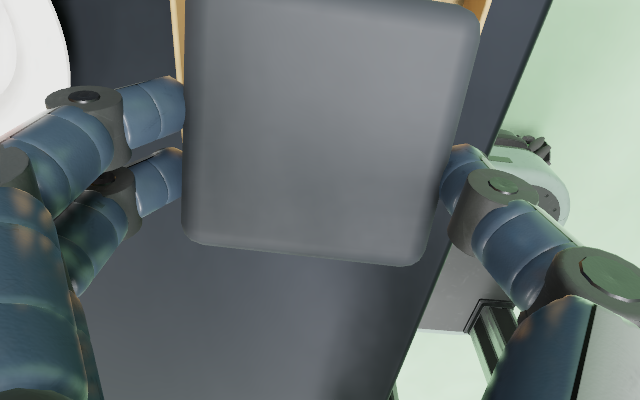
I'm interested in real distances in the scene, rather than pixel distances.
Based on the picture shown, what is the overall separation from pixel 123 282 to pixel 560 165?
3.830 ft

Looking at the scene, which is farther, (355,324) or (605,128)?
(605,128)

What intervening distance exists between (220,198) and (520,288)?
0.267 ft

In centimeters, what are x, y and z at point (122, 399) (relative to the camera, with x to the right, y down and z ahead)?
(-22.5, 22.7, 46.1)

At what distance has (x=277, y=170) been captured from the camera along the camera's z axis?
11.6 centimetres

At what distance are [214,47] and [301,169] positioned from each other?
3.9 cm

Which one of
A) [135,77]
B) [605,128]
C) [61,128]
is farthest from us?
[605,128]

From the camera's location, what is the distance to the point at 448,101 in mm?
110

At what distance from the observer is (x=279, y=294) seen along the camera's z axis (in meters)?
0.36

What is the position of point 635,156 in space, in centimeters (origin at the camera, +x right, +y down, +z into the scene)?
(87.3, -12.0, 112.0)

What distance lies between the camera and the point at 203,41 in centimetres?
10.4

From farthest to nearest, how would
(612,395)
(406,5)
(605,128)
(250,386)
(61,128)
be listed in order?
(605,128)
(250,386)
(406,5)
(61,128)
(612,395)

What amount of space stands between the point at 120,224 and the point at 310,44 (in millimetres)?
67

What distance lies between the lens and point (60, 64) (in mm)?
220

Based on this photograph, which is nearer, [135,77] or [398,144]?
[398,144]

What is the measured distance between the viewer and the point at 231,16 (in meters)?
0.10

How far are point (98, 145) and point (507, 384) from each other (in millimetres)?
92

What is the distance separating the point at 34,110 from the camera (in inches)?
9.34

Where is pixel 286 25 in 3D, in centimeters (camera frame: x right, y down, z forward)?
(-0.8, -4.4, 10.2)

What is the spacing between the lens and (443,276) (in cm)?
102.6

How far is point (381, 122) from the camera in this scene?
0.11 metres

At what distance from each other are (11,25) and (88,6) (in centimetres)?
4.4

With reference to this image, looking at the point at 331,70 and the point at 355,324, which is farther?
the point at 355,324
